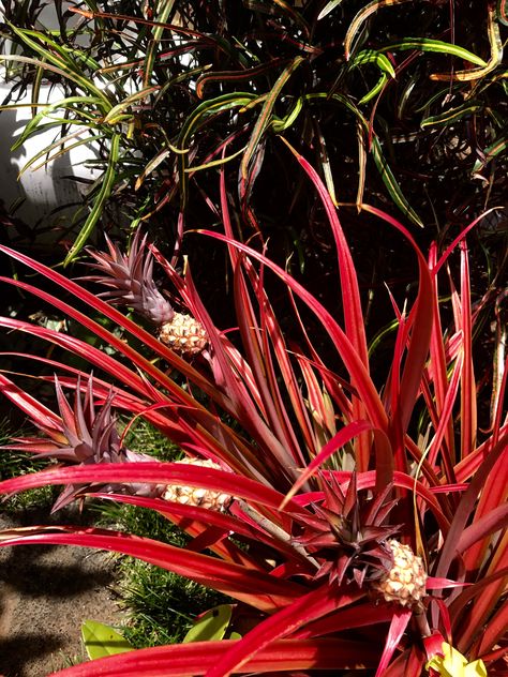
Query: Longest side of the green leaf at (98, 202) — how long?
Result: The maximum extent of the green leaf at (98, 202) is roughly 7.0 inches.
Query: Along its longest axis, how long is the small pineapple fruit at (146, 296)?
Result: The longest measurement of the small pineapple fruit at (146, 296) is around 7.0 inches.
Query: Does the golden pineapple fruit at (198, 493) or the small pineapple fruit at (146, 296) sit farther from the camera?
Result: As for the golden pineapple fruit at (198, 493) and the small pineapple fruit at (146, 296), the farther away is the small pineapple fruit.
Query: Would the pink-tinged leaf at (215, 651) go between two walls 2.6 inches apart?
Result: yes
Query: How wide is the pineapple crown at (86, 441) from the gripper's point of view?
Result: To fit around the pineapple crown at (86, 441), the fingers should spread 4.9 inches.
